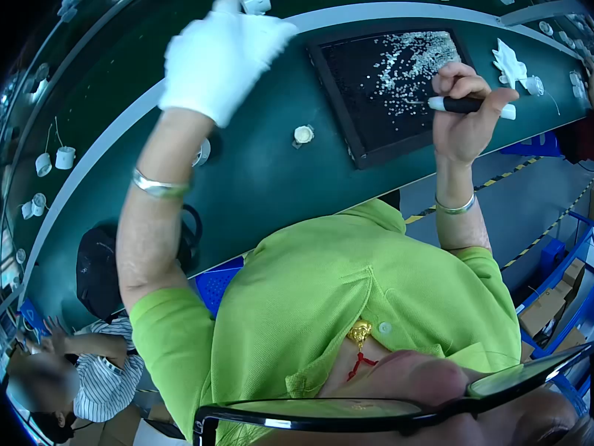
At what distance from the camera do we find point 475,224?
0.25m

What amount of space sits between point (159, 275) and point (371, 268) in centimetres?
21.6

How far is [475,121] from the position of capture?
15.1 centimetres

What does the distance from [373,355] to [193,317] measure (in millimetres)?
178

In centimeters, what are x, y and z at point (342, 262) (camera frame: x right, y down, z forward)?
(4.3, 3.7, 21.2)

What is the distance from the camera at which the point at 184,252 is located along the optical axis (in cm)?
35.6

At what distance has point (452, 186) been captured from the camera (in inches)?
8.84

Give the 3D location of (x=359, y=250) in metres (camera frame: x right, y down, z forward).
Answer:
(0.063, 0.028, 0.223)

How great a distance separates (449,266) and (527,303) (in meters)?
2.01

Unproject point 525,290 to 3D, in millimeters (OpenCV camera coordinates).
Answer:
(2871, 807, 1677)

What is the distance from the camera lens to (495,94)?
11.8cm

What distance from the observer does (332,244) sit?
24.1cm

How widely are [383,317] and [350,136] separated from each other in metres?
0.24

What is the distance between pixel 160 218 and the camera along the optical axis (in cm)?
18.4

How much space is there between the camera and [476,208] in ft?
0.81

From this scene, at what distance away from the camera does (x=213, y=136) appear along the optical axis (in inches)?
12.51
